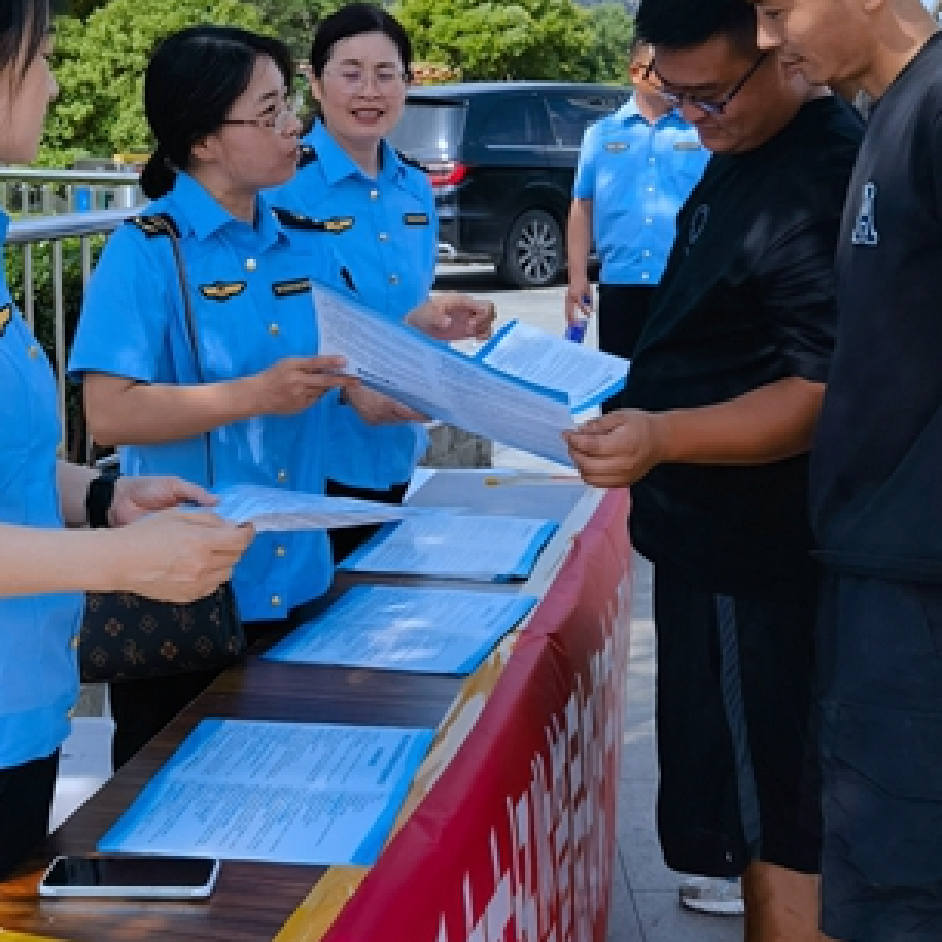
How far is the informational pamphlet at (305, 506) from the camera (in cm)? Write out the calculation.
Edges: (216, 498), (399, 521)
Real span ≈ 19.1 cm
Apparent span = √((399 - 216)² + (521 - 498)²) = 184 px
Focal length ≈ 1930 px
Depth = focal length × real span / apparent span = 1930 × 19.1 / 184 = 200.3 cm
